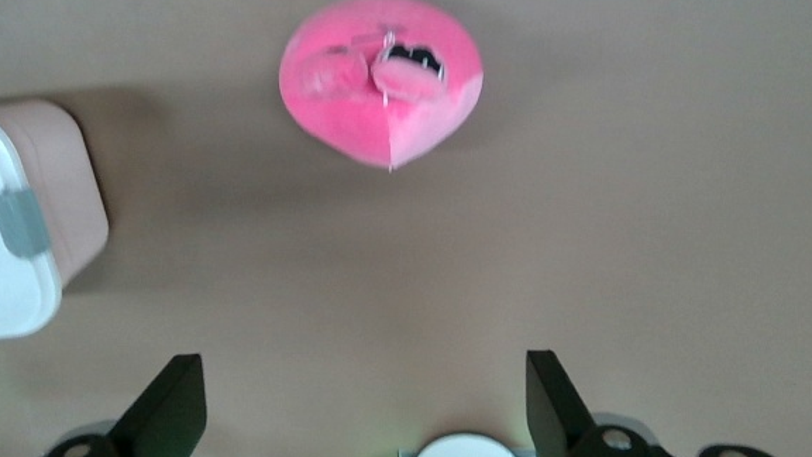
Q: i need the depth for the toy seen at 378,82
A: roughly 16.2 inches
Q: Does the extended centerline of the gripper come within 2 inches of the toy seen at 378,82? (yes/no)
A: no
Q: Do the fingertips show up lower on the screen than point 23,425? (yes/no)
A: no
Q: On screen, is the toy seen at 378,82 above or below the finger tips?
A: above
